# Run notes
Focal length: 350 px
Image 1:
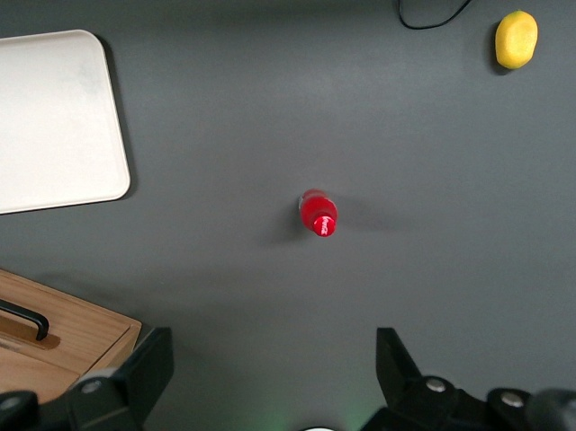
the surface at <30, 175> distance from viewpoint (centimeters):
58
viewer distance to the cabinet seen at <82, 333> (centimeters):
55
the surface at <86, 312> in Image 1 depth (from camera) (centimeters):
60
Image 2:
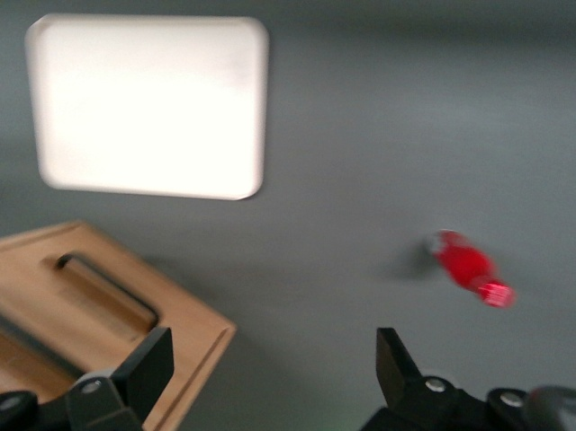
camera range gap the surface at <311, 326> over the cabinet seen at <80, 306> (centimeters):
15
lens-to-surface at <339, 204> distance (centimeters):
55
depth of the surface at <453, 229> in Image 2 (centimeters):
54
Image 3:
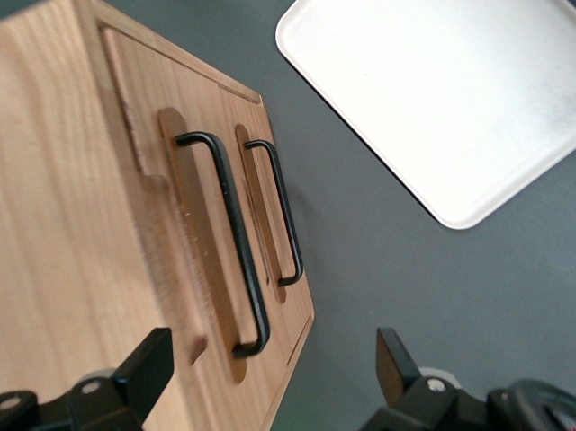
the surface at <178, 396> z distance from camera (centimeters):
19
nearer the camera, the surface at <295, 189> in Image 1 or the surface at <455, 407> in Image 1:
surface at <455, 407> in Image 1
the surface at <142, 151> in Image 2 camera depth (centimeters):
57
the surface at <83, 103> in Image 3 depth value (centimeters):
18
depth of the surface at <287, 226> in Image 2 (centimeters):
57
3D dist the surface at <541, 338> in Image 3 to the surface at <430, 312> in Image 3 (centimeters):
15
